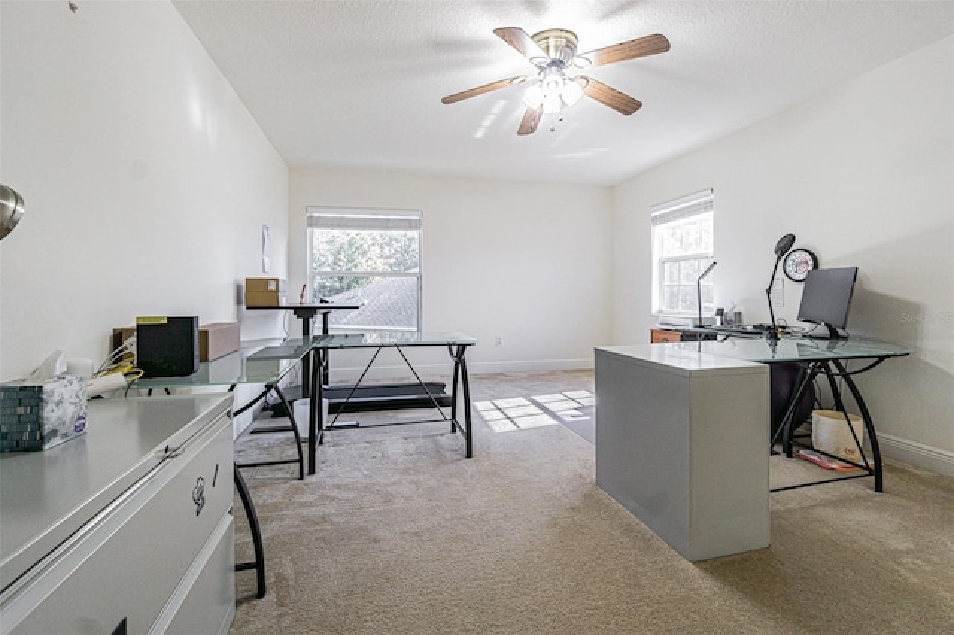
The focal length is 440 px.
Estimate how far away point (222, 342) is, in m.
2.135
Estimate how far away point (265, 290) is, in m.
3.461
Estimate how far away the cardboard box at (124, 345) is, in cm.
174.5
